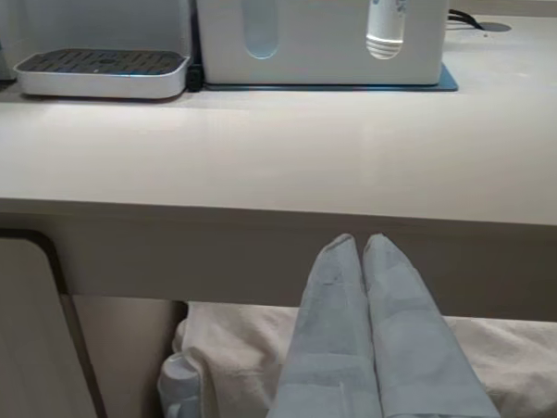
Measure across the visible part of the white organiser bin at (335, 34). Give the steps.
True size: about 27.8 cm
Edge pixels: (201, 45), (445, 26)
Apparent size = sqrt((445 - 201)^2 + (45 - 26)^2) = 245 px
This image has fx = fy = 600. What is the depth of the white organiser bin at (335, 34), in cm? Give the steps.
Depth = focal length * true size / apparent size = 600 * 27.8 / 245 = 68.1 cm
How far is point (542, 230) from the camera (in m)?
0.47
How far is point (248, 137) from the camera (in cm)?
59.7
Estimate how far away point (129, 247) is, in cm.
51.9
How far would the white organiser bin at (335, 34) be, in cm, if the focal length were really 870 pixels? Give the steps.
Depth = focal length * true size / apparent size = 870 * 27.8 / 245 = 98.7 cm
